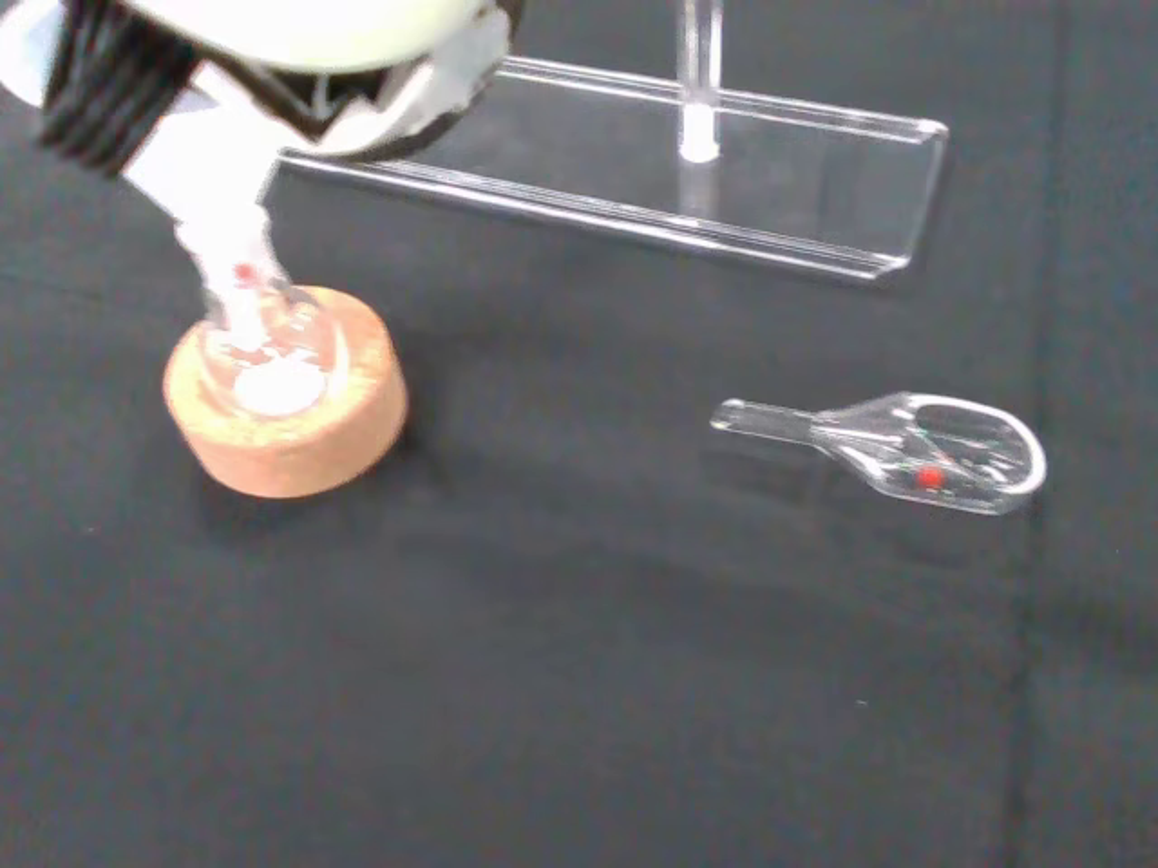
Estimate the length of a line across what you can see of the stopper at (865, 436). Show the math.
True span ~ 11.2 cm
Edge pixels: (716, 409), (1047, 471)
Span in the image = sqrt((1047 - 716)**2 + (471 - 409)**2) = 337 px
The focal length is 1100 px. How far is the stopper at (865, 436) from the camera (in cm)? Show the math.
Depth = focal length * true span / span in the image = 1100 * 11.2 / 337 = 36.6 cm
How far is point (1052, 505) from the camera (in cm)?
36.8
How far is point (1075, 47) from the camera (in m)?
0.530
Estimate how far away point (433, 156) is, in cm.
50.9
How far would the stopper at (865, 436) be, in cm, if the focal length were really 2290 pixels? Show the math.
Depth = focal length * true span / span in the image = 2290 * 11.2 / 337 = 76.1 cm
